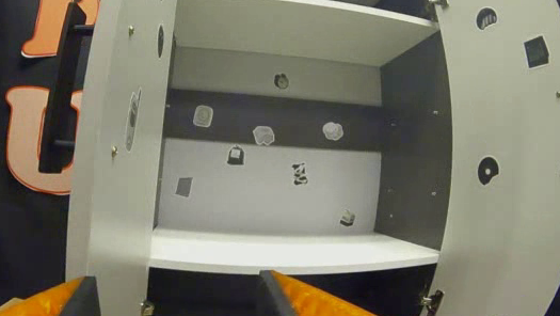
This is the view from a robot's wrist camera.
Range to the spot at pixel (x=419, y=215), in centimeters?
Maybe 60.2 cm.
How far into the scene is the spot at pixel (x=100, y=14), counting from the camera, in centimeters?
Maybe 17.7 cm.
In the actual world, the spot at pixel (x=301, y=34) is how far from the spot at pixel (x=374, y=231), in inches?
I'd say 19.9 in.
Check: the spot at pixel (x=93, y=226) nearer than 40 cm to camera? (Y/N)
Y
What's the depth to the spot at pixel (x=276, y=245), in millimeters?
Roughly 599 mm.
